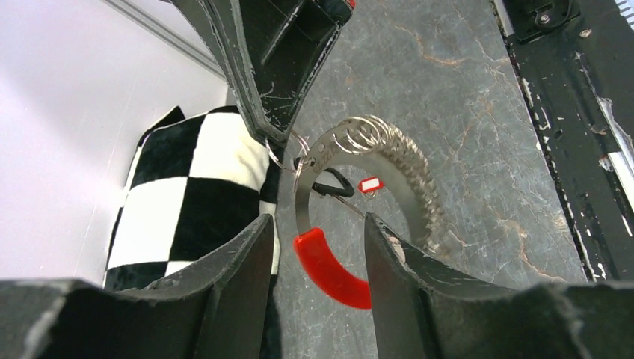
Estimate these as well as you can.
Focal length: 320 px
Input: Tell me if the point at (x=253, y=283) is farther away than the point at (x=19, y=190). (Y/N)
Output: N.
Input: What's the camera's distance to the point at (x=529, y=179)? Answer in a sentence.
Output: The image puts the point at (x=529, y=179) at a depth of 377 mm.
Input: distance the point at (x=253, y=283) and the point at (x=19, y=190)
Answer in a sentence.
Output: The estimated distance from the point at (x=19, y=190) to the point at (x=253, y=283) is 698 mm.
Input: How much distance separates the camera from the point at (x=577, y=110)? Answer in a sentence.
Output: Relative to the camera, the point at (x=577, y=110) sits at a depth of 369 mm.
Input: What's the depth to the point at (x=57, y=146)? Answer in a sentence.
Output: The point at (x=57, y=146) sits 633 mm from the camera.
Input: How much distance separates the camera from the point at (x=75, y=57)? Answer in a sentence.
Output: Relative to the camera, the point at (x=75, y=57) sits at a depth of 697 mm.
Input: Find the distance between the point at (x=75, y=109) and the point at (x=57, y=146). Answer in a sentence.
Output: As the crow flies, the point at (x=75, y=109) to the point at (x=57, y=146) is 92 mm.
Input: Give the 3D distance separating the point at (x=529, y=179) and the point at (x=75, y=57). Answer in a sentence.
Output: The distance of the point at (x=529, y=179) from the point at (x=75, y=57) is about 886 mm.
